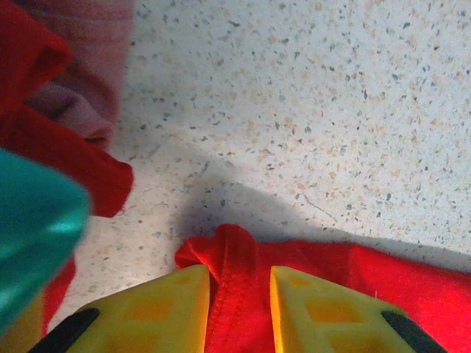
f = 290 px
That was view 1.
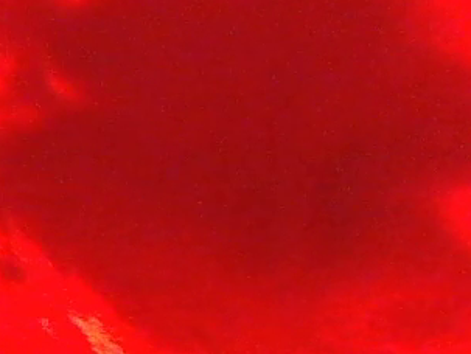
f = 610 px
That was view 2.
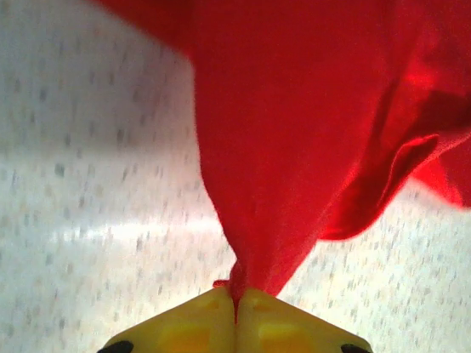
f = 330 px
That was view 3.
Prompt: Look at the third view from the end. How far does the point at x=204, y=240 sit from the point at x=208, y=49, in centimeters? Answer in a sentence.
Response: They're about 8 centimetres apart.

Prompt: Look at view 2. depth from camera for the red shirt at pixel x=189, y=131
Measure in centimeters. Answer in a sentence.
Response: Its depth is about 15 centimetres.

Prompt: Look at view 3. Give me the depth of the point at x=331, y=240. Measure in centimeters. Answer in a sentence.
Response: I'd say 19 centimetres.

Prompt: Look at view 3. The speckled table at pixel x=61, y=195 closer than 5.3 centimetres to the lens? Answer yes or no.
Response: no

